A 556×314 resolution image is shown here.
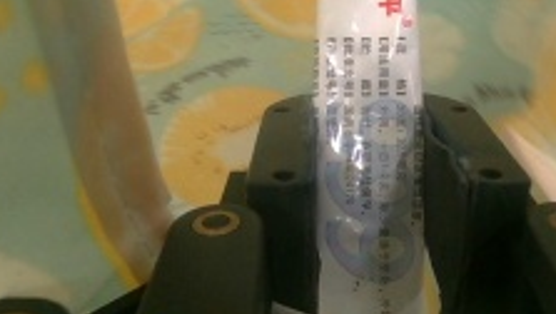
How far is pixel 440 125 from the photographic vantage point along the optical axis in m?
0.095

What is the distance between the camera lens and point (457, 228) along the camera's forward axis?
0.270 feet

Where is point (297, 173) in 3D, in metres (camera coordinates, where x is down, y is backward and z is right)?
(0.003, -0.084, 0.003)

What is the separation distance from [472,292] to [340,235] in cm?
2.6

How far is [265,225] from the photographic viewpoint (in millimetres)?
84

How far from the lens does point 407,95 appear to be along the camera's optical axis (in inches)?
3.81

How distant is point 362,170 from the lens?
0.317ft

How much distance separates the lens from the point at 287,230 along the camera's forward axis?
83mm

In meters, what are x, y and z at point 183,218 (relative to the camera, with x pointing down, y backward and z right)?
(0.009, -0.081, -0.014)

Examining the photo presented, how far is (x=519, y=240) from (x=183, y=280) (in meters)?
0.049

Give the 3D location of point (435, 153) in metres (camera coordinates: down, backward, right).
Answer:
(-0.001, -0.091, 0.027)

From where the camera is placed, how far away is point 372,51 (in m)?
0.097

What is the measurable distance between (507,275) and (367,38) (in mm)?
48

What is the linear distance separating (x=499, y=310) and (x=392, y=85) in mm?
43

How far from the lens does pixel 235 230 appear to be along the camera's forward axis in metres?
0.077

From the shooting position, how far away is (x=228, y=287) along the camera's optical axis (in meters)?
0.064
